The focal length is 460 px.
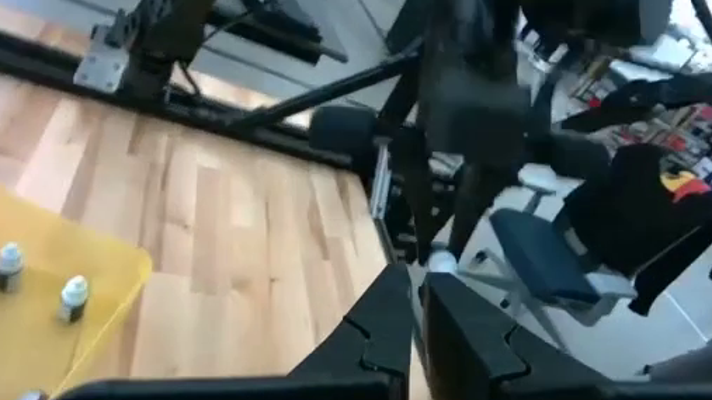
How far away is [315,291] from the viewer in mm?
561

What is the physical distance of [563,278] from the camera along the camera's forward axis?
72.11 inches

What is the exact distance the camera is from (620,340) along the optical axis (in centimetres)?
246.0

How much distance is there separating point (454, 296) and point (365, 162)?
2.362ft

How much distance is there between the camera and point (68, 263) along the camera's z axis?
1.367 ft

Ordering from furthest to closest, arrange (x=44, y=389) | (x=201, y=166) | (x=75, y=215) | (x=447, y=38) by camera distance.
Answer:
1. (x=201, y=166)
2. (x=75, y=215)
3. (x=44, y=389)
4. (x=447, y=38)

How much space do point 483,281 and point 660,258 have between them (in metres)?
0.751

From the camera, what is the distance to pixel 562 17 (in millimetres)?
231

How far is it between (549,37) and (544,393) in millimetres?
243

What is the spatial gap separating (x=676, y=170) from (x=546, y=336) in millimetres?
947

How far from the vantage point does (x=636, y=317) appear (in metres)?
2.766

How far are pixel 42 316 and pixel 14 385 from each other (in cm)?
6.1

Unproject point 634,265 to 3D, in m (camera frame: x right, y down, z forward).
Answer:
(1.143, 0.271, 1.795)

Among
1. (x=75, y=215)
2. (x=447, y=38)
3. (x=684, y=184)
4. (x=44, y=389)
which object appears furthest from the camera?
(x=684, y=184)

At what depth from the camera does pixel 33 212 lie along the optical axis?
0.391 m

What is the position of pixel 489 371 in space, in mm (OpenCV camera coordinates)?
(18, 23, 61)

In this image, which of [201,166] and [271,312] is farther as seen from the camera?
[201,166]

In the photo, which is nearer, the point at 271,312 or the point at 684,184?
the point at 271,312

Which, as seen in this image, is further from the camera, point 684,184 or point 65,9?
point 65,9

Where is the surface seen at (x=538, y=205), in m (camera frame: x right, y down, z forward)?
(0.911, 0.028, 2.218)

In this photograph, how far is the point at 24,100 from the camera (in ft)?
1.878

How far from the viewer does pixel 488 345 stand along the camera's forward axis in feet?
0.218

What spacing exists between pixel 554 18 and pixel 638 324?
308.7cm
